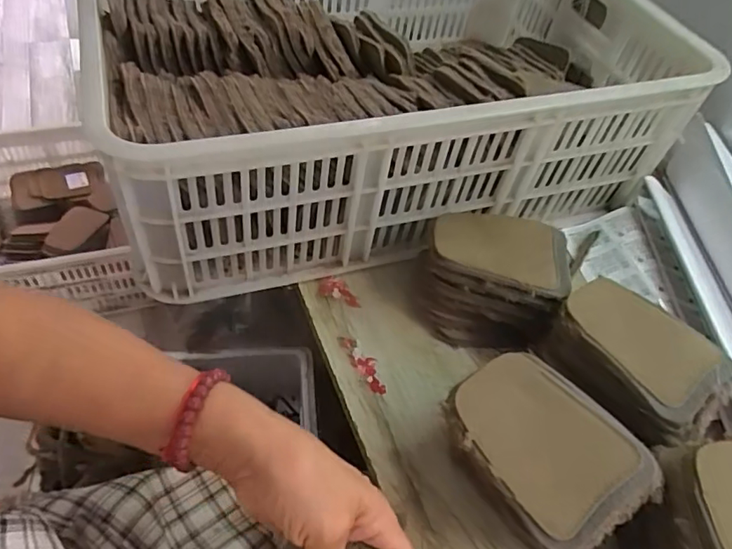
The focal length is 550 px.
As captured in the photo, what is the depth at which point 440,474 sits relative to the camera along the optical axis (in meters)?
0.475

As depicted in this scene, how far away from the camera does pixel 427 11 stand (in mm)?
878

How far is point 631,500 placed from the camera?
0.377 m

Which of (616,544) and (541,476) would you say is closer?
(541,476)

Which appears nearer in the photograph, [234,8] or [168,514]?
[168,514]

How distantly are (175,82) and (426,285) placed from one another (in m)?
0.298

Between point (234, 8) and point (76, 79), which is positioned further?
point (76, 79)

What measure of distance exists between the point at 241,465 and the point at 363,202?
278 mm

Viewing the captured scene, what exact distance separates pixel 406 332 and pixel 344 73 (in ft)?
0.897

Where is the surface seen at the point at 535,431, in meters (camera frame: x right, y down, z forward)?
(0.120, 0.112, 0.407)

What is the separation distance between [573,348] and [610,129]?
236mm

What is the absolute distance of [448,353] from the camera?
552 mm

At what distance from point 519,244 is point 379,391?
191mm

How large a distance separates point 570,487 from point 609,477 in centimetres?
2.6

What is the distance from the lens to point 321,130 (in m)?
0.421

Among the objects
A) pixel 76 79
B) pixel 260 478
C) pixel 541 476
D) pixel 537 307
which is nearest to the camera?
pixel 260 478

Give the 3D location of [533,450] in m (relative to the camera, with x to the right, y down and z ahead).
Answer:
(0.117, 0.123, 0.401)

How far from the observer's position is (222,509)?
0.467 m

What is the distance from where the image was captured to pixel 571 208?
26.43 inches

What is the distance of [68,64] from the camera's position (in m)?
1.914

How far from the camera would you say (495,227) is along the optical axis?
54.1 centimetres

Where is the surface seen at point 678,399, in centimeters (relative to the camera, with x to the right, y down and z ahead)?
(24.3, 9.6, 44.7)

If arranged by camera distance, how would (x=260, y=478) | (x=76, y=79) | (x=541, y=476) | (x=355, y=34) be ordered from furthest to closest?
(x=76, y=79)
(x=355, y=34)
(x=541, y=476)
(x=260, y=478)
